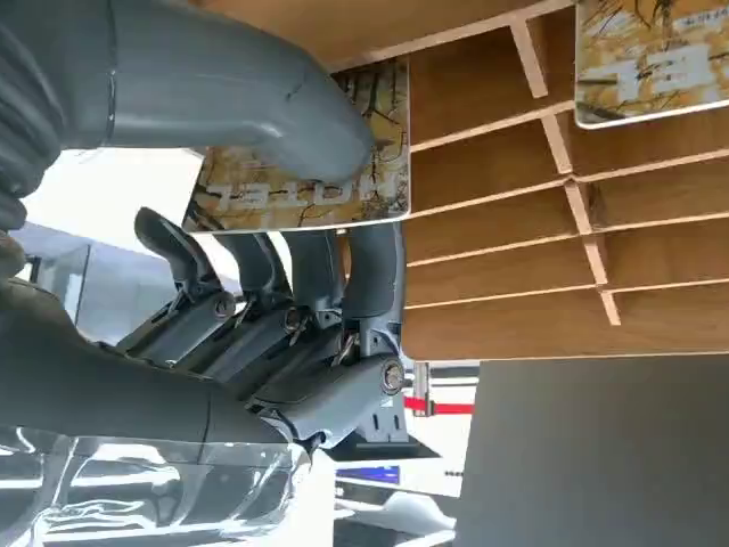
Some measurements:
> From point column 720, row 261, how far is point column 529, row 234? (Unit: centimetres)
Approx. 5.6 centimetres
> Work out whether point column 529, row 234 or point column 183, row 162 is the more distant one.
Point column 183, row 162
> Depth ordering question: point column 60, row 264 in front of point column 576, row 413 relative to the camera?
Nope
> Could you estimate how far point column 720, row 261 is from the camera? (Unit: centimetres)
Approx. 14.8 centimetres
